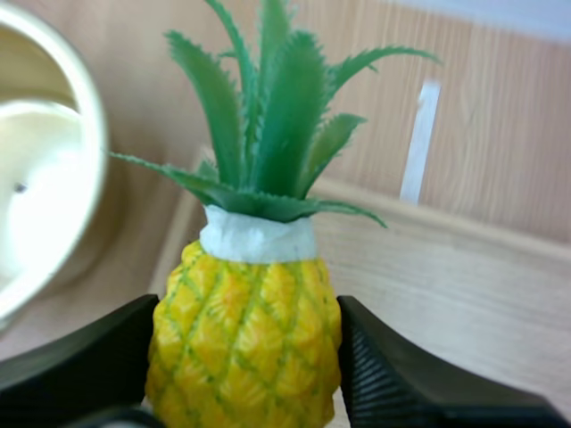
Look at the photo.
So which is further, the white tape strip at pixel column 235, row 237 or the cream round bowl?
cream round bowl
